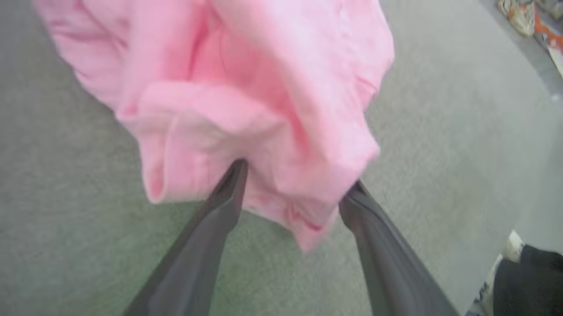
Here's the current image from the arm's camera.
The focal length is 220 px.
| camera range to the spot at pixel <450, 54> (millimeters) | 235 |
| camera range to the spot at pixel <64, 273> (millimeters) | 86 |
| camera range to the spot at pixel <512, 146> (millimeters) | 222 |
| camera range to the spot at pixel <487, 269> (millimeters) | 162 |
